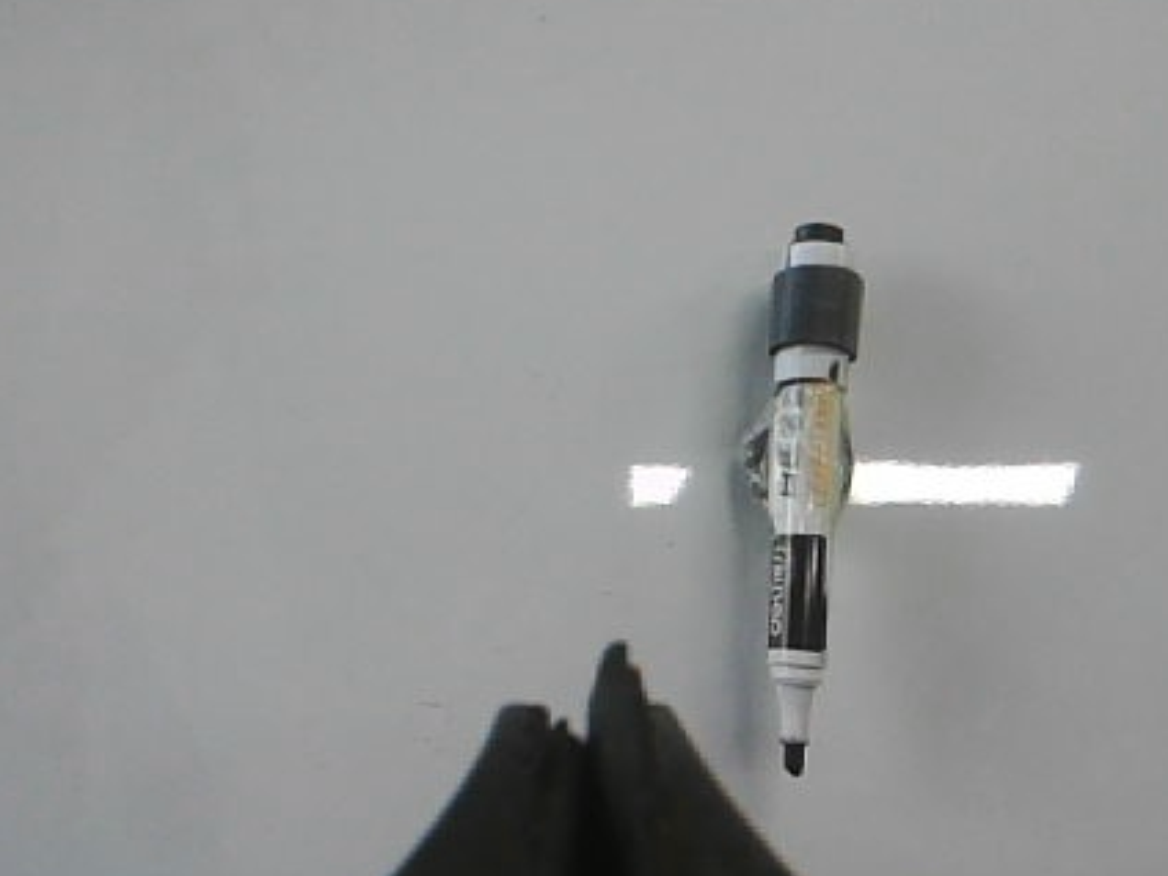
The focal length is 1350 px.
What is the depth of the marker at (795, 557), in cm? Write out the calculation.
True span: about 13.9 cm
Edge pixels: (782, 760), (817, 224)
Apparent span = sqrt((817 - 782)^2 + (760 - 224)^2) = 537 px
Distance = focal length * true span / apparent span = 1350 * 13.9 / 537 = 34.9 cm
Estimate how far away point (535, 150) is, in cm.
37.0
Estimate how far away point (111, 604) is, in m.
0.353
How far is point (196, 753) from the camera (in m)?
0.350
